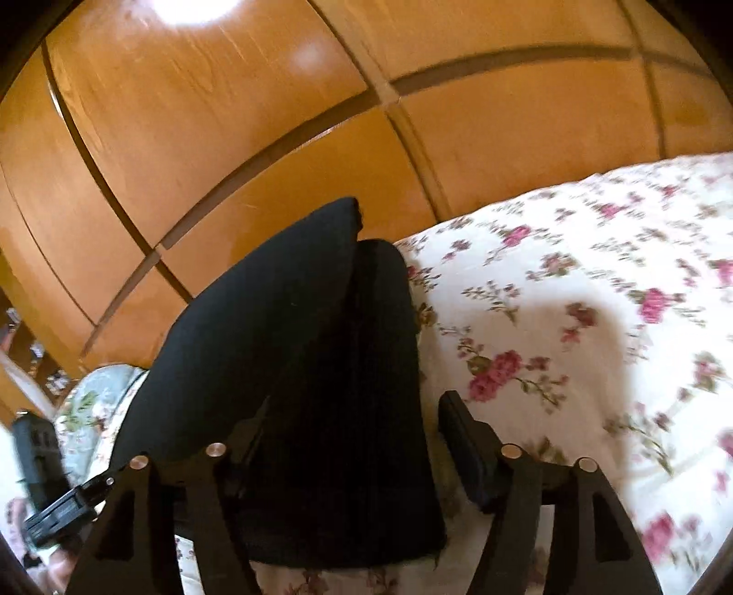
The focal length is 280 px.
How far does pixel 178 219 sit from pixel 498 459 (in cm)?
40.8

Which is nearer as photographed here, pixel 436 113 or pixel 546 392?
pixel 546 392

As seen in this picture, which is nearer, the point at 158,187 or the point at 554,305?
the point at 554,305

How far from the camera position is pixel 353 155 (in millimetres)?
252

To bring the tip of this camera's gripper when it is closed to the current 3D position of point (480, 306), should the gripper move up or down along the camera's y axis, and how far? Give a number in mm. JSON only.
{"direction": "up", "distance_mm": 44}

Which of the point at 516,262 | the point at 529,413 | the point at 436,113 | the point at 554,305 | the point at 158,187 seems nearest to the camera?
the point at 529,413

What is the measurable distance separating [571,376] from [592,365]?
12 millimetres

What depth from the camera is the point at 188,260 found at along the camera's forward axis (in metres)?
0.34

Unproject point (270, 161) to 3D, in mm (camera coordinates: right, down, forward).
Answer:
(-101, -169, 257)

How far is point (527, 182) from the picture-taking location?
24.5 cm

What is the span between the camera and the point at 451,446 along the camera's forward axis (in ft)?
0.31

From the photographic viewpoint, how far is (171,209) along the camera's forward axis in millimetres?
290

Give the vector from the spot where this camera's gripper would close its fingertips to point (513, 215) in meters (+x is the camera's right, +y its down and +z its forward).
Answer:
(0.127, -0.125, 0.075)

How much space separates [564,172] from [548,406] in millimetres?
287

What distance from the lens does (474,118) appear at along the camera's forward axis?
0.695ft

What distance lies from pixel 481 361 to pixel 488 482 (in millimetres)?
78

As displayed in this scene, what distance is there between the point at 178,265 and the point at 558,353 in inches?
17.64

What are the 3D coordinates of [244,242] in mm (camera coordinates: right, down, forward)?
(-149, -96, 323)

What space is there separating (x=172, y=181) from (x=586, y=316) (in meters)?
0.42

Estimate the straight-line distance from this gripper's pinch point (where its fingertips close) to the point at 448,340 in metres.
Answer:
0.06

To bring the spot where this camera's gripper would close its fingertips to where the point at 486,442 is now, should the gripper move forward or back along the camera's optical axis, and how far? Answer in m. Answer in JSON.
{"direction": "back", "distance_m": 0.053}

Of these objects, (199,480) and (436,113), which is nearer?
(199,480)

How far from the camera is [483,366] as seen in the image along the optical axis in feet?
0.42

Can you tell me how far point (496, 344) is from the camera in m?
0.13

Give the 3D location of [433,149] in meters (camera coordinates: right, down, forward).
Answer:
(0.070, -0.171, 0.240)

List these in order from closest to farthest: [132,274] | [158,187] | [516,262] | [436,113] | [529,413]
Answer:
[529,413], [516,262], [436,113], [158,187], [132,274]

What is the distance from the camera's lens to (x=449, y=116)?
0.705 feet
